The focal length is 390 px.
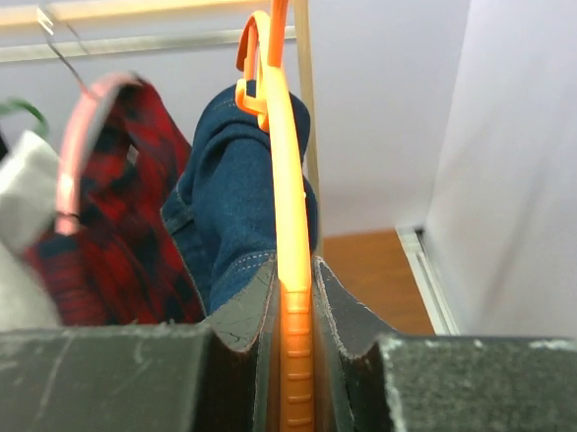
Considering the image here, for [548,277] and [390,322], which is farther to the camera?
[390,322]

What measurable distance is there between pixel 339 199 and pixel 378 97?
9.56 inches

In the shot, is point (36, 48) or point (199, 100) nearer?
point (36, 48)

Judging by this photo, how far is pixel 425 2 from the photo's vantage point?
0.590 meters

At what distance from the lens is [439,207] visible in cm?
81.7

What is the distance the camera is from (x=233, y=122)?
0.270 meters

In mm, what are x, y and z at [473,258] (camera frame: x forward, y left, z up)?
(679, -330, -76)

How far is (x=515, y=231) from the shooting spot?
53.4 centimetres

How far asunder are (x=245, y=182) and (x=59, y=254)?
16.1 centimetres

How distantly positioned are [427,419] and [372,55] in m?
0.693

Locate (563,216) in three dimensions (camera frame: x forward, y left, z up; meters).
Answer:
(0.429, -0.315, 0.000)

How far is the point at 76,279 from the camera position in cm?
29.9

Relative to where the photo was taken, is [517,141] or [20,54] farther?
[517,141]

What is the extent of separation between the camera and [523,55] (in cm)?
47.2

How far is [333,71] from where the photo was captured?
66.3cm

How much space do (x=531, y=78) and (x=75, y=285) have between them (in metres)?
0.537

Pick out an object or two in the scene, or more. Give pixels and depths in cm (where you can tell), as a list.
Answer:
- blue denim skirt [228,200]: 23.8 cm
- orange hanger [292,270]

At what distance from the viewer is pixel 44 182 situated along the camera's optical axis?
23.07 inches
